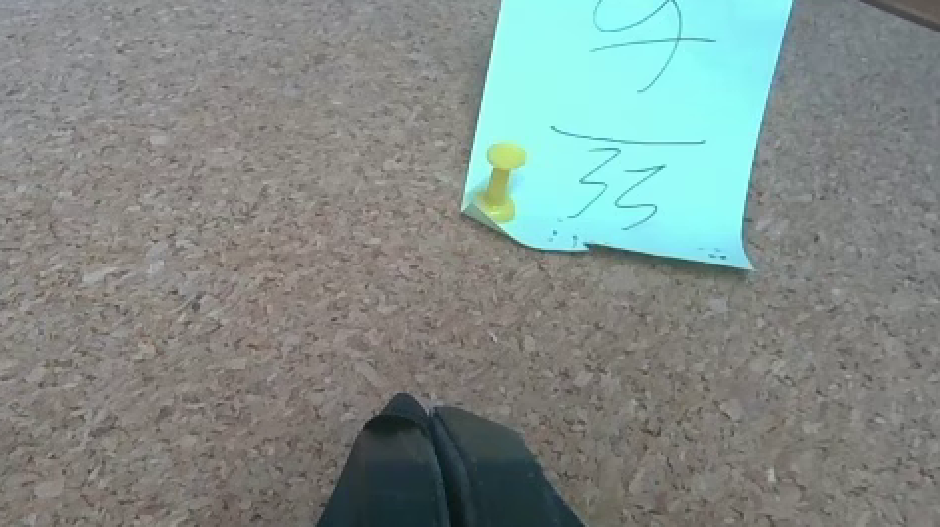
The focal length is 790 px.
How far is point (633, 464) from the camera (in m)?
0.11
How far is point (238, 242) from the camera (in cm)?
12.9
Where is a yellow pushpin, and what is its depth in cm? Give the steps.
Location: (505, 154)
Edge pixels: (493, 219), (509, 142)
Size in the image = √((509 − 493)² + (219 − 142)²) = 79 px
Physical size ≈ 1.3 cm
Depth = focal length × physical size / size in the image = 790 × 1.3 / 79 = 13.0 cm
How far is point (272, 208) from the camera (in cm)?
13.5
